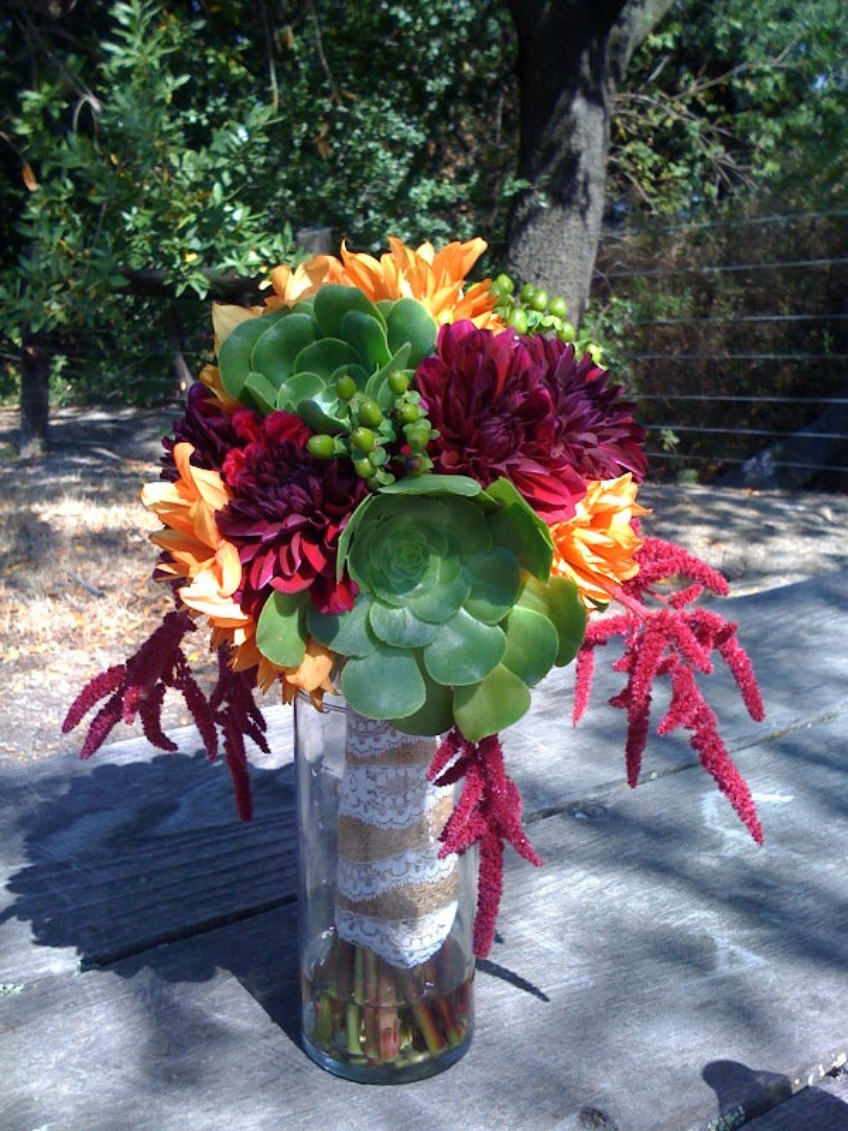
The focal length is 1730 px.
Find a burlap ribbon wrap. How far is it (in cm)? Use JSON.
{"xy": [393, 847], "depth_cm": 88.7}
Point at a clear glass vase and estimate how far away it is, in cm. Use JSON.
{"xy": [379, 902], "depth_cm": 88.6}
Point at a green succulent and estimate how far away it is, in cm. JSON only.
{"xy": [450, 605], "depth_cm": 79.5}
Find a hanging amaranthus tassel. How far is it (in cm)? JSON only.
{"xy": [481, 819], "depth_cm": 82.6}
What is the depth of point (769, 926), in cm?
100.1
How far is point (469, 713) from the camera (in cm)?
80.5
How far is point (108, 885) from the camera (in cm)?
103.6
